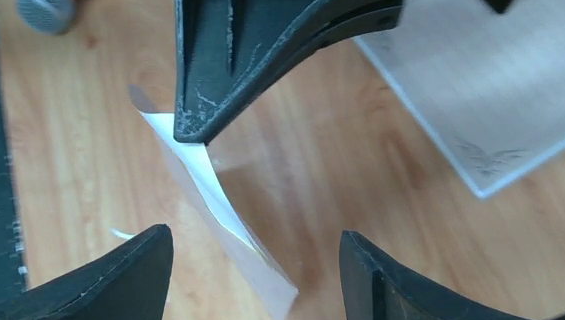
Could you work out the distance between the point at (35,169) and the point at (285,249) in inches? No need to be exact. Somewhere around 11 inches.
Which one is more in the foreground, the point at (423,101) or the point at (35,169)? The point at (423,101) is nearer the lens.
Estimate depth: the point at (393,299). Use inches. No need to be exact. About 3 inches.
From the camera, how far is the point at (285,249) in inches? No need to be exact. The camera is 14 inches from the point at (285,249).
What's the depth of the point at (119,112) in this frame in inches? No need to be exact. 17 inches or so.
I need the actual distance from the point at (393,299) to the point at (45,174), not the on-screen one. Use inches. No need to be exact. It's about 17 inches.
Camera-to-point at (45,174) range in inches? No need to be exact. Roughly 17 inches.
